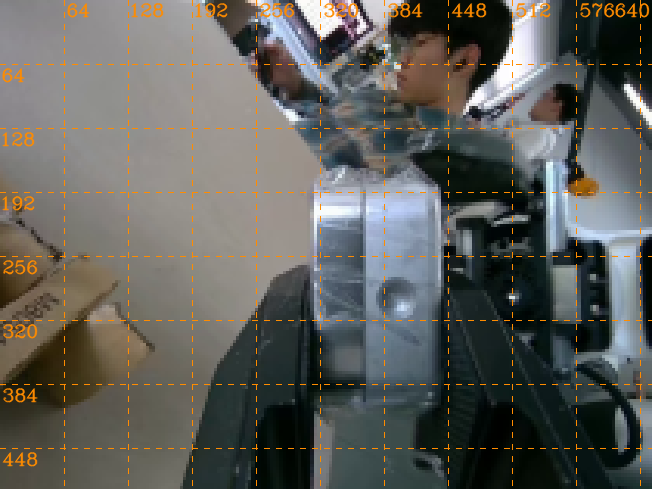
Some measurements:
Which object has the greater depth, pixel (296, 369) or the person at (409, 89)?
person at (409, 89)
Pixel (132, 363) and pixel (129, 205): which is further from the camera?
pixel (129, 205)
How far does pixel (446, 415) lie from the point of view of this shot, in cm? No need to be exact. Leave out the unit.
7
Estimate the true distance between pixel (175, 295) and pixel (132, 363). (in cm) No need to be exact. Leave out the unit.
9
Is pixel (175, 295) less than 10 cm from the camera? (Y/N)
N
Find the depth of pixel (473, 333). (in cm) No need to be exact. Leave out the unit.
7
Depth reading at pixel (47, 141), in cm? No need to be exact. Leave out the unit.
21
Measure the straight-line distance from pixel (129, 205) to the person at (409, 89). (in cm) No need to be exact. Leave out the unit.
83
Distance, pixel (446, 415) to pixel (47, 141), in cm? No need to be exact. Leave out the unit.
23
